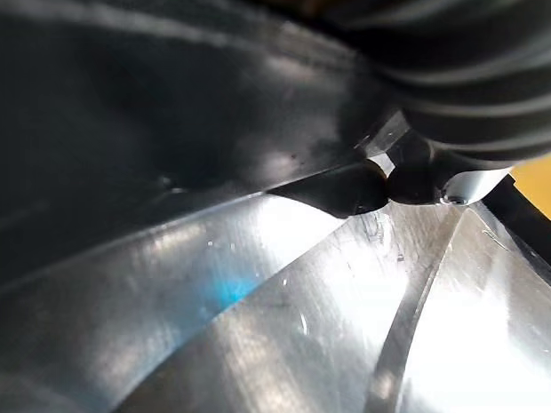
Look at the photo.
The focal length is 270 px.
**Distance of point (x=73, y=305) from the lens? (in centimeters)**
approx. 8.9 centimeters

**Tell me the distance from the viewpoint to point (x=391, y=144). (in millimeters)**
approx. 122 millimeters

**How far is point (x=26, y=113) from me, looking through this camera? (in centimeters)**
approx. 5.3 centimeters

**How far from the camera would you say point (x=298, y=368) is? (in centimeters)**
approx. 12.8 centimeters

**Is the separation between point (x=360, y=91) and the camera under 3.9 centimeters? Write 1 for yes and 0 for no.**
0

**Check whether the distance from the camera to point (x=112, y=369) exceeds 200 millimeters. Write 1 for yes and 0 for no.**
0

